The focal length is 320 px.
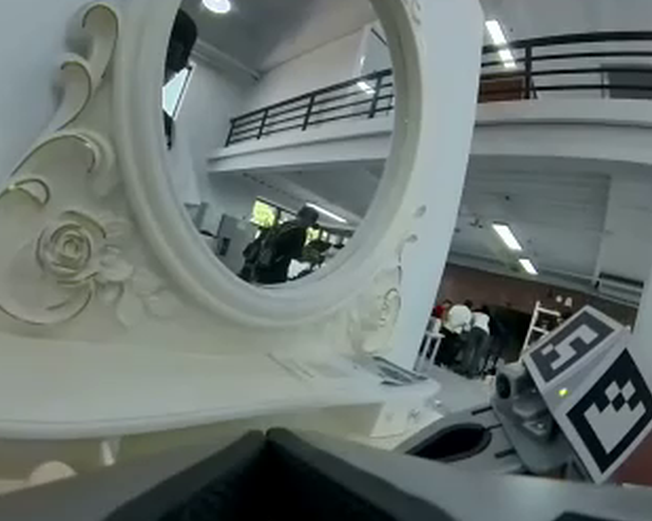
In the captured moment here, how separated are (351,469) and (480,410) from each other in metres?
0.209

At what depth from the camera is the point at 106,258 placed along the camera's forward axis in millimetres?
257

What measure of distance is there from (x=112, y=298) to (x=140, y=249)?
0.057 m

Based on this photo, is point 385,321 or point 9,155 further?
point 385,321

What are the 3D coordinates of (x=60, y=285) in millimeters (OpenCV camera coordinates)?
(-237, 23, 223)

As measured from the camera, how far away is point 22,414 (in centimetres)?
12.9

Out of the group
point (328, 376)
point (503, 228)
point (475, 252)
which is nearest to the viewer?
point (328, 376)

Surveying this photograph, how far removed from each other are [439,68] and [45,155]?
812 millimetres

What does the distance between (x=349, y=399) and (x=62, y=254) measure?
0.360 m

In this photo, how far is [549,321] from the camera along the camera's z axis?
5276 millimetres

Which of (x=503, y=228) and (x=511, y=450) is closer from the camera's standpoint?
(x=511, y=450)

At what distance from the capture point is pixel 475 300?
19.500ft

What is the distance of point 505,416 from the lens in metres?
0.204

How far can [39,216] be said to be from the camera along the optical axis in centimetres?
20.7

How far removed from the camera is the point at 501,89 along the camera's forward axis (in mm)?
2997

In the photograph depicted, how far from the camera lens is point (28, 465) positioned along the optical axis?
0.143 m

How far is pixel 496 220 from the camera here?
196.39 inches

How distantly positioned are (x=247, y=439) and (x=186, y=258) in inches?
10.07

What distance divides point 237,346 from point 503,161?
335.9cm

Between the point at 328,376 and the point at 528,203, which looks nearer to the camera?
the point at 328,376

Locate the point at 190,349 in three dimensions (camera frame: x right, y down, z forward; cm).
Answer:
(-15.8, 10.7, 34.6)

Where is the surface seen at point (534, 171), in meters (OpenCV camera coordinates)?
(2.140, -0.886, 2.995)

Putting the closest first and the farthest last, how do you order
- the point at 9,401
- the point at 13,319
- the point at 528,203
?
the point at 9,401 → the point at 13,319 → the point at 528,203
